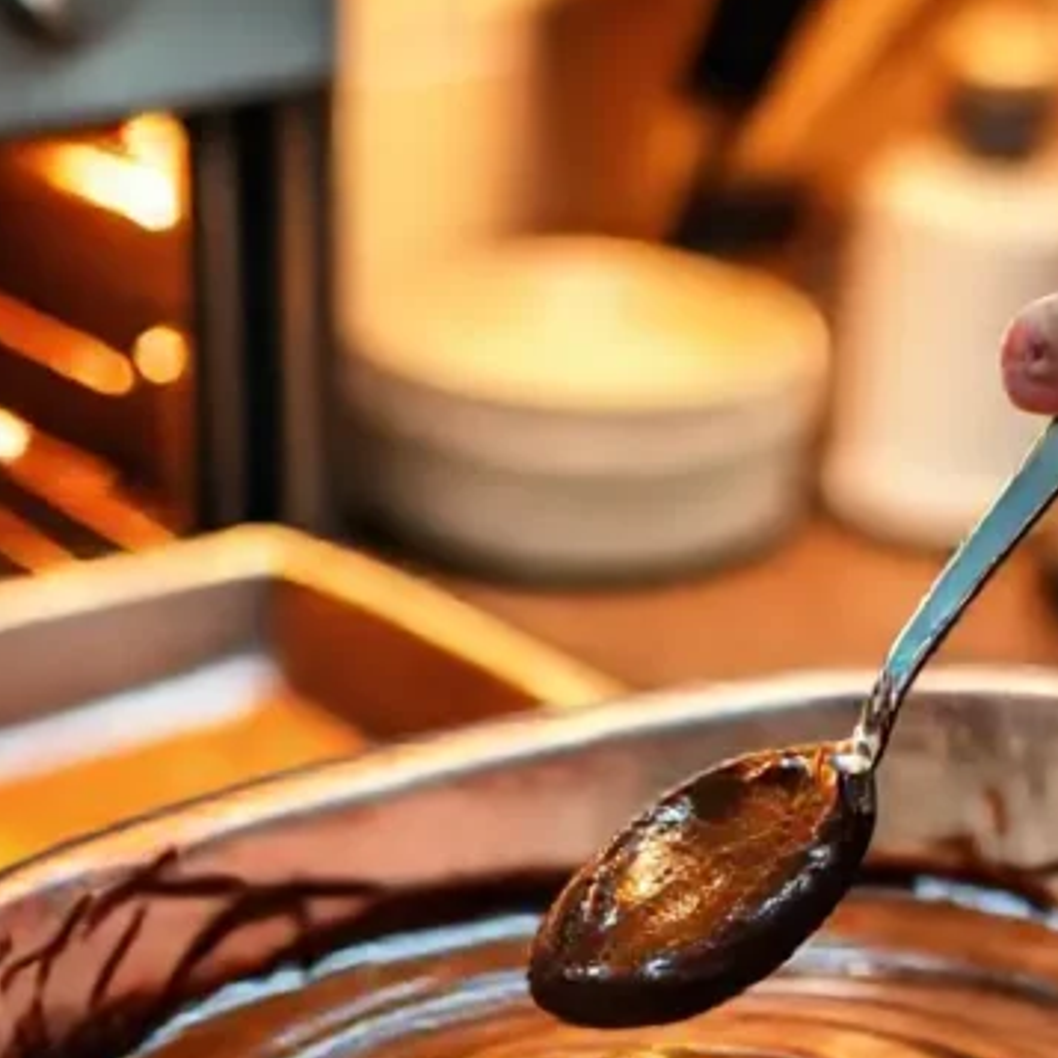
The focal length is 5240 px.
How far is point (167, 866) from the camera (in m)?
1.006
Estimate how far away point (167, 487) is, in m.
1.310
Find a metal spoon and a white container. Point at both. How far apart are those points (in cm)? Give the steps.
Metal spoon: at (766, 816), depth ≈ 98.5 cm
White container: at (952, 294), depth ≈ 133.1 cm
Gap across the image ≈ 15.3 cm
Depth gap = 133.1 - 98.5 = 34.6 cm
Straight-line distance = √(gap across the image² + depth gap²) = √(15.3² + 34.6²) = 37.8 cm
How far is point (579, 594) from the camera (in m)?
1.344
